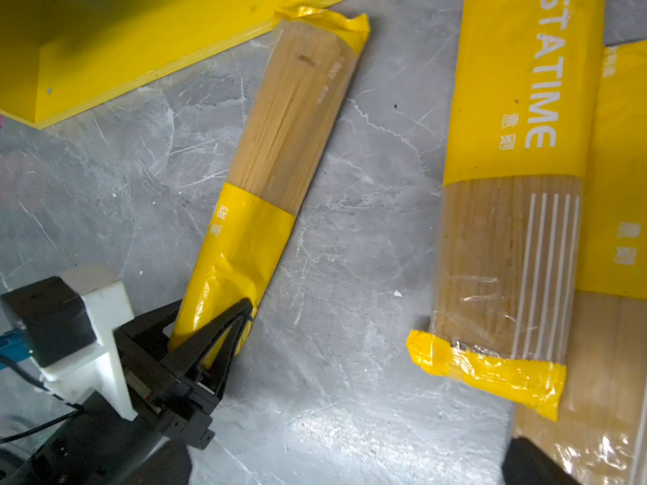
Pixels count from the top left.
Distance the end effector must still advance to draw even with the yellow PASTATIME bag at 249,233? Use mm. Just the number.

187

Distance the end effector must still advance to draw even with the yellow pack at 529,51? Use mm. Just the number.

171

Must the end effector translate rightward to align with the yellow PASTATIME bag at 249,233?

no

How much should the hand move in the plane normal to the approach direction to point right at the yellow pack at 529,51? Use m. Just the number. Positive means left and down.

[-0.116, -0.111]

